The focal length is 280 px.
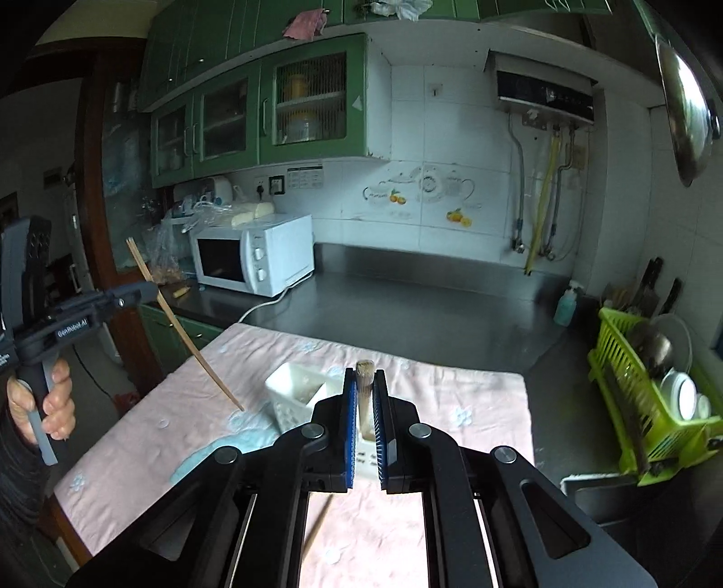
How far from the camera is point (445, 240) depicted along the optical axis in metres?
1.02

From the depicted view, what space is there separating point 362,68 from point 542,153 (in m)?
0.69

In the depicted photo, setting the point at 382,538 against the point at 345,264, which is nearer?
the point at 382,538

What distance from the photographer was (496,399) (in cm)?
50.8

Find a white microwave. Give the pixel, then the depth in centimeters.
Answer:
(253, 253), 88.2 centimeters

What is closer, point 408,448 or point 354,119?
point 408,448

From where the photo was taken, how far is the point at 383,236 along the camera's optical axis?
1099mm

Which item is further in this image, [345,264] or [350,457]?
[345,264]

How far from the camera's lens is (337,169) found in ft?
3.37

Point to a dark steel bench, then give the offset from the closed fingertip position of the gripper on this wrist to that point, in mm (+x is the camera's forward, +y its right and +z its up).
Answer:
(407, 308), offset (774, 152, 36)

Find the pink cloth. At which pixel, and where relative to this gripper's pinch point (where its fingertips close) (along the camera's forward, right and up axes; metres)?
[452, 407], offset (0.371, 0.179, -0.158)

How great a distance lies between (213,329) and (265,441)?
0.58 m

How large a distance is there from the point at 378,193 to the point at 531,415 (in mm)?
915

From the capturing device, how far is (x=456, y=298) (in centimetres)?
98.1

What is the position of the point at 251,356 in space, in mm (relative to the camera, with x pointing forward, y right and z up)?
(639, -268, -119)

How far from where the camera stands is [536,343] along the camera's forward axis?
2.347 ft

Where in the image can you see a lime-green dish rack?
[651,407]

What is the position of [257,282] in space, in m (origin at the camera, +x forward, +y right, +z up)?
(0.932, -0.363, 0.088)

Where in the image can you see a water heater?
[542, 97]

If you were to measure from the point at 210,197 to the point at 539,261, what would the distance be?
4.648 feet

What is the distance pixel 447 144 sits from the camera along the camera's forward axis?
2.804 feet

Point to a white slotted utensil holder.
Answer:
[296,398]

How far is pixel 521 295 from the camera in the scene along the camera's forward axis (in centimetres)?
98.2
